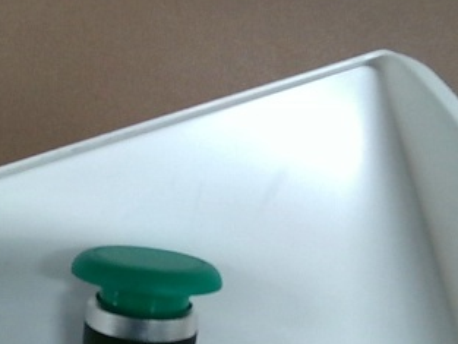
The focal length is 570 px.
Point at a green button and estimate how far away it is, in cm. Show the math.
Pixel: (145, 284)
Edges: (91, 282), (221, 282)
Size in the image = 221 - 91 = 130 px
True size ≈ 3.7 cm
Distance = focal length * true size / size in the image = 570 * 3.7 / 130 = 16.2 cm
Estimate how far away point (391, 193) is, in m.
0.188
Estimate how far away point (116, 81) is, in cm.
23.0
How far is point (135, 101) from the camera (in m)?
0.224
